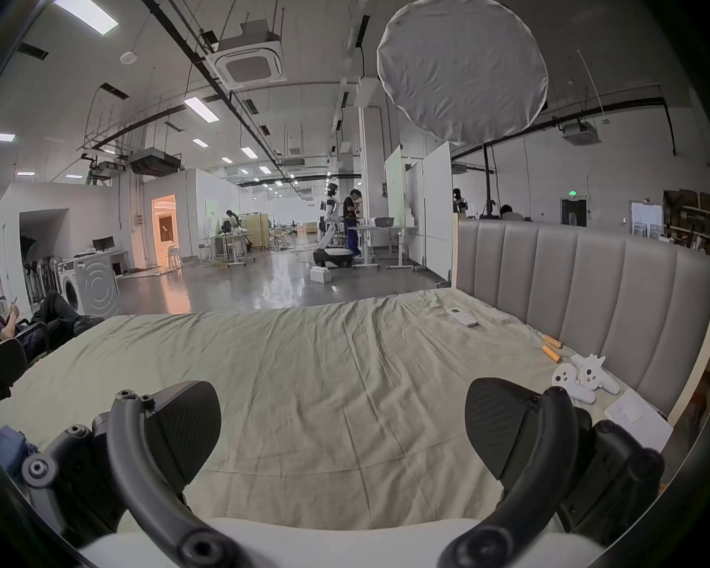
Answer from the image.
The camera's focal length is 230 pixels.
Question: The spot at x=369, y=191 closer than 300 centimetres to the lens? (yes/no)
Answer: no

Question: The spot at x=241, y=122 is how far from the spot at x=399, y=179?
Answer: around 413 centimetres

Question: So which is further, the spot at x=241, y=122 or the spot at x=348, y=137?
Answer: the spot at x=348, y=137

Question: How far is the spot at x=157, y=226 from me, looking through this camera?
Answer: around 531 centimetres

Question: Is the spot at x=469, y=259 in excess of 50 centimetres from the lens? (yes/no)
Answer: yes

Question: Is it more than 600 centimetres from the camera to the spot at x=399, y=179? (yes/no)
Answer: no

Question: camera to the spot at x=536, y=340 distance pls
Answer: around 56 centimetres

